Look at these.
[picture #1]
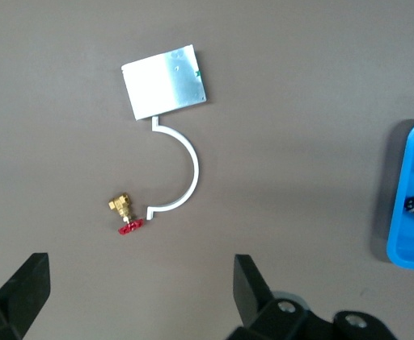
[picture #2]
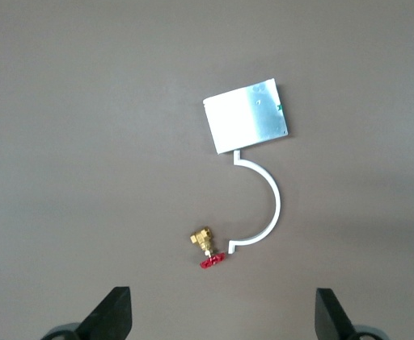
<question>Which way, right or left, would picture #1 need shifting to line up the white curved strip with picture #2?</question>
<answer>Right</answer>
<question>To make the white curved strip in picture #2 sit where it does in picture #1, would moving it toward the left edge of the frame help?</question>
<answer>Yes</answer>
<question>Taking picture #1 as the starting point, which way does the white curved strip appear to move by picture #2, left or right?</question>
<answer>Right</answer>
